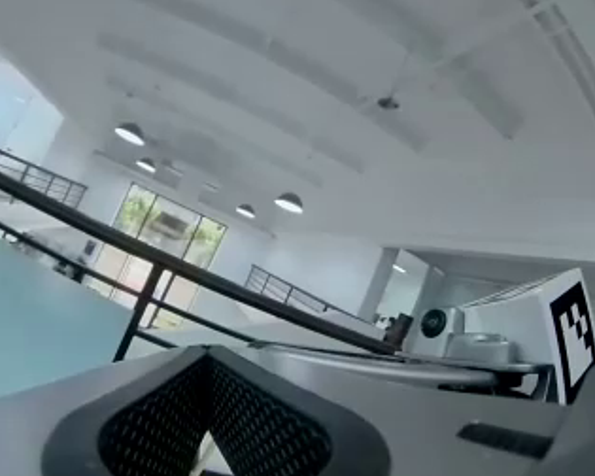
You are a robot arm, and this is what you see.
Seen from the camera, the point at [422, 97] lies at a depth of 333 centimeters.
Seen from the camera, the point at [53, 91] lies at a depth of 337 centimeters.
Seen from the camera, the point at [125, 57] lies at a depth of 380 centimeters.
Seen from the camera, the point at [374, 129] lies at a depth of 424 centimeters.
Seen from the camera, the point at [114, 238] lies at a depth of 113 centimeters.
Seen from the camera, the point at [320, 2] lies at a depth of 245 centimeters.
